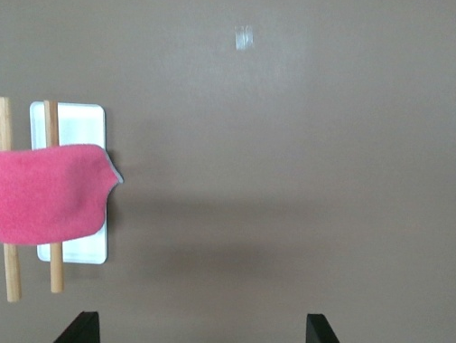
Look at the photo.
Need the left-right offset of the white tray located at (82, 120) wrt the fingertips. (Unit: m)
Left: 0.199 m.
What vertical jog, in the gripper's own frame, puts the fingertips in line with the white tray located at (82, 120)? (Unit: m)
Up: 0.128 m.
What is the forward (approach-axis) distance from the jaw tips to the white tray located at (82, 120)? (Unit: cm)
35.3 cm.
